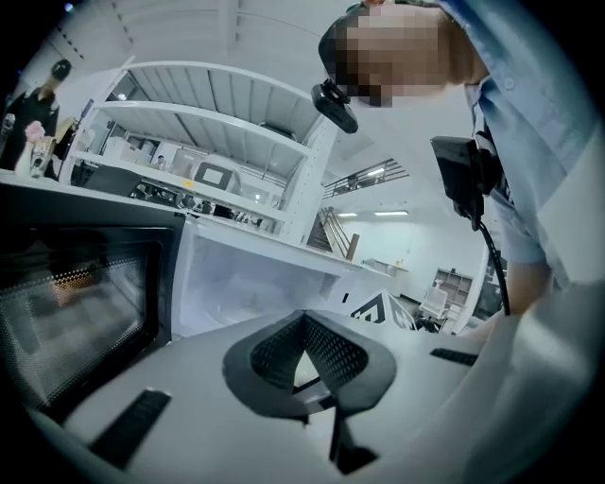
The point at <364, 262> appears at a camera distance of 4.4 m.
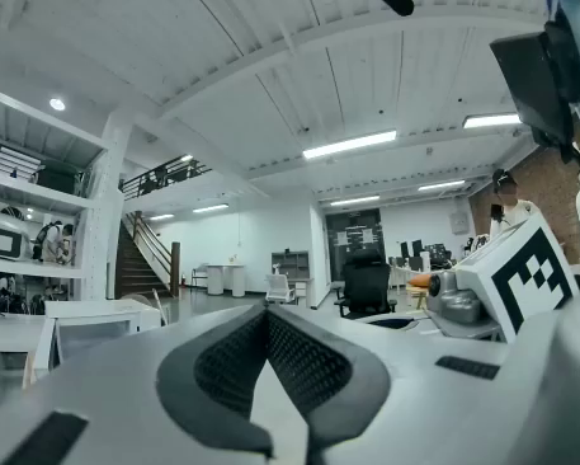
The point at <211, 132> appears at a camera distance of 2.3 m.
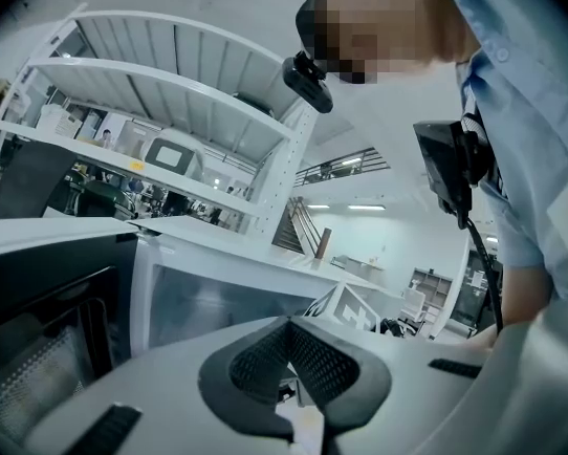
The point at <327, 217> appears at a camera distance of 5.4 m.
